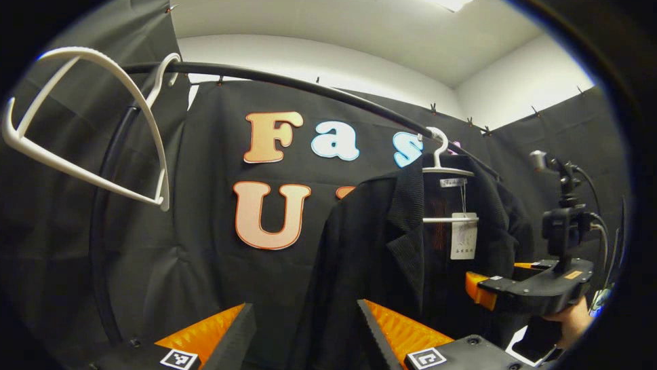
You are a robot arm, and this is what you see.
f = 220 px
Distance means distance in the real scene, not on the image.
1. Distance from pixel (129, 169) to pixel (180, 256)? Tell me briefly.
The distance of pixel (180, 256) from pixel (129, 169) is about 18.6 inches.
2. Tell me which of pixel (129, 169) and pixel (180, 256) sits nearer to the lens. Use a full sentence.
Measured from the camera, the closer of pixel (129, 169) and pixel (180, 256) is pixel (129, 169).
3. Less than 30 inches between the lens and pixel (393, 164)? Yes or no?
no
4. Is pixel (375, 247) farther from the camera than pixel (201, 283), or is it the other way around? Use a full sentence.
Between pixel (375, 247) and pixel (201, 283), the object deeper in the scene is pixel (201, 283).
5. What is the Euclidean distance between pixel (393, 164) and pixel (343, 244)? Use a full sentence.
The vector from pixel (393, 164) to pixel (343, 244) has a length of 31.1 inches.
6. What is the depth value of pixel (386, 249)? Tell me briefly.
The range from the camera to pixel (386, 249) is 12.2 inches.
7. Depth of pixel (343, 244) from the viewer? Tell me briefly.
The depth at pixel (343, 244) is 13.3 inches.
